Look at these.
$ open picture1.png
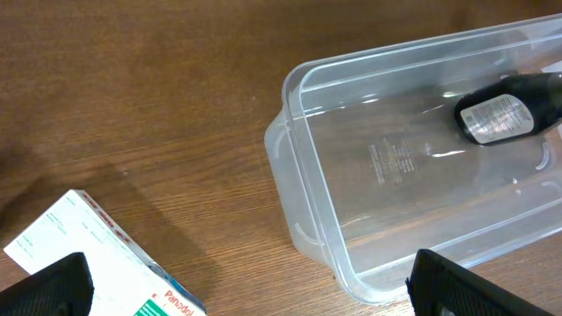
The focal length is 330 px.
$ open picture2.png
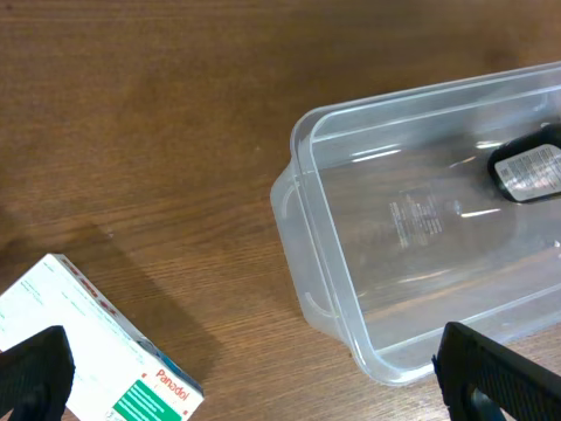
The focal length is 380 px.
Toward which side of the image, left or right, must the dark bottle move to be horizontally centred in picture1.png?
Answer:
left
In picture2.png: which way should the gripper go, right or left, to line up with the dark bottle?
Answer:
right
